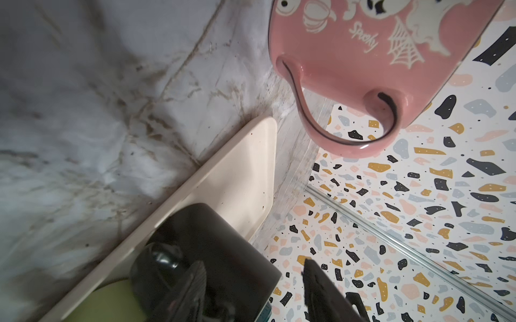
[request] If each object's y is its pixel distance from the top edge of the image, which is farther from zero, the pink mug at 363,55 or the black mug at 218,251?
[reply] the black mug
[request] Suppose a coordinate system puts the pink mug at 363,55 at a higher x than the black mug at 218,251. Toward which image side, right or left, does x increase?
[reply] right
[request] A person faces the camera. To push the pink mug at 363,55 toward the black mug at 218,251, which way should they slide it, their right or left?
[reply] right
